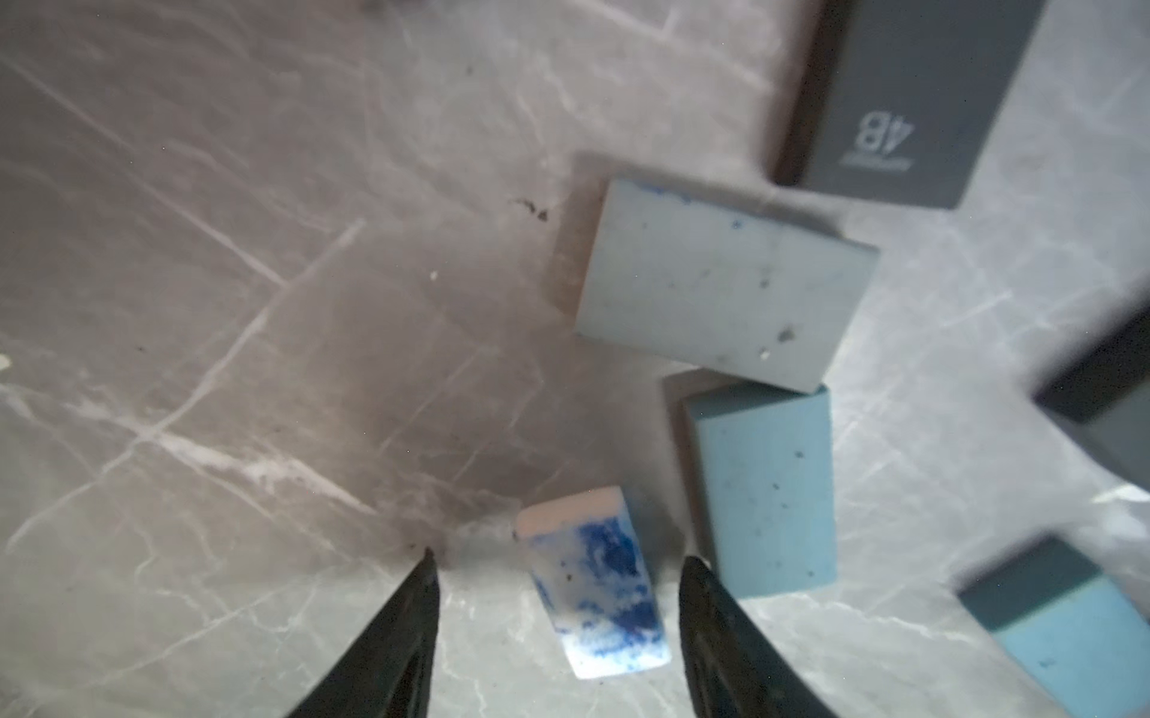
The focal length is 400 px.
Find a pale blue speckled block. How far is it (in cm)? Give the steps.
Pixel: (765, 490)
Endpoints: (697, 497), (833, 478)
Size in the image = √((833 - 697)² + (497 - 478)²) = 137 px
Actual size ≈ 2.6 cm
Distance from the camera = focal length · actual size / size in the image = 400 · 2.6 / 137 = 7.6 cm
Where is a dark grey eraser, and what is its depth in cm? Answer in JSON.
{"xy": [902, 106], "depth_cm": 5.6}
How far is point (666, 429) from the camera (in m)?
0.09
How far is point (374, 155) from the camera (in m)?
0.07
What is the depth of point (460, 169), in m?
0.07
